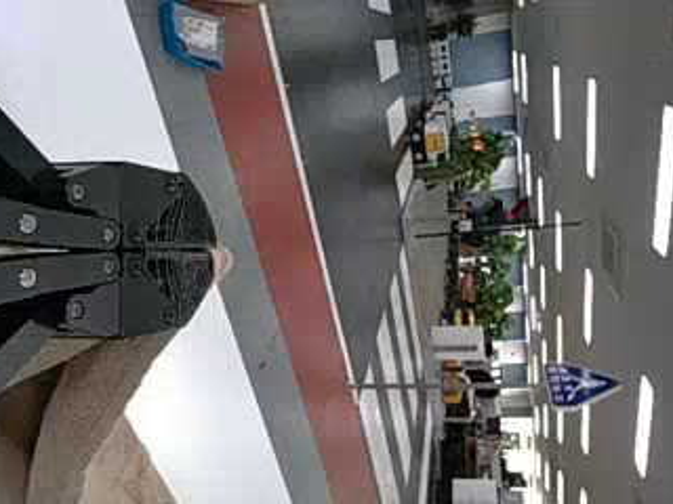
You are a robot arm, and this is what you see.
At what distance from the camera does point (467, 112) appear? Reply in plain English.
That's 1372 cm.
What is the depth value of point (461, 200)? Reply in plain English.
Depth: 996 cm.
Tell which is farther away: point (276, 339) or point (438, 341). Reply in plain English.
I'd go with point (438, 341).
